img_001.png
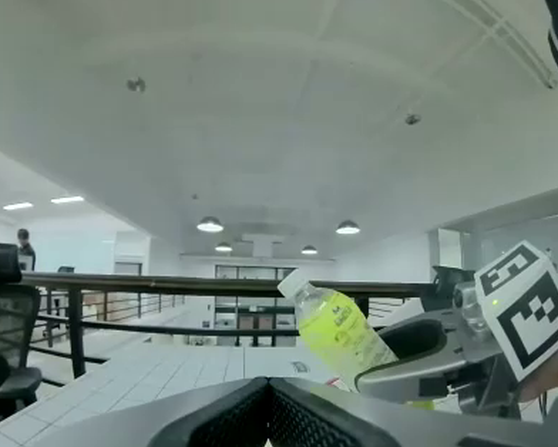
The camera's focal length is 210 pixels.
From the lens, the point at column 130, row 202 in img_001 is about 11.6 feet away.
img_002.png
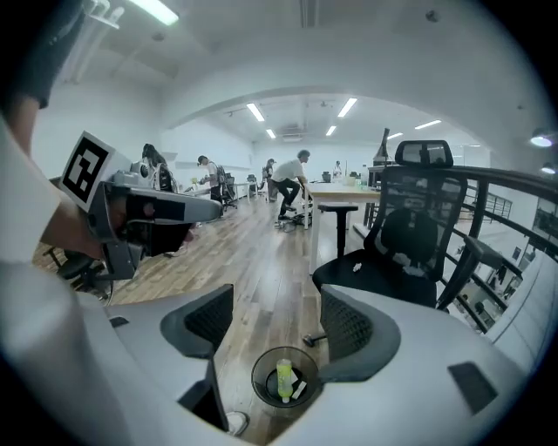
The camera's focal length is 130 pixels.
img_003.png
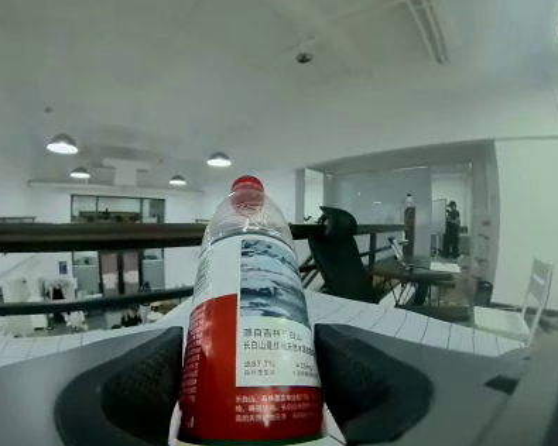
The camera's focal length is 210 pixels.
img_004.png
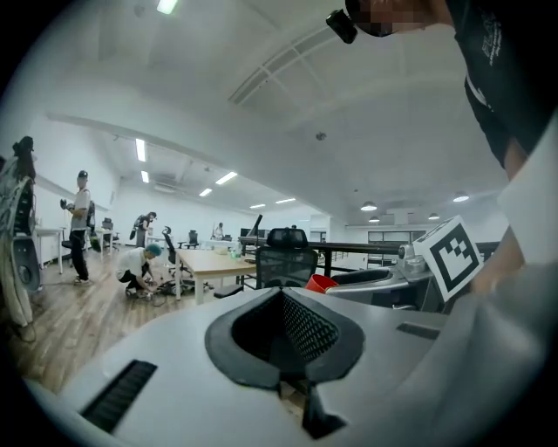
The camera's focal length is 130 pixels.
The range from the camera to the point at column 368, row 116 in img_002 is 11.1 feet.
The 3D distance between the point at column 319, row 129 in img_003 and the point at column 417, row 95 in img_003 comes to 5.7 feet.
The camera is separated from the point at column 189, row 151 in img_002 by 8.8 feet.
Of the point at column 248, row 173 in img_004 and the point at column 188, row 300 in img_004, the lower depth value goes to the point at column 188, row 300 in img_004.
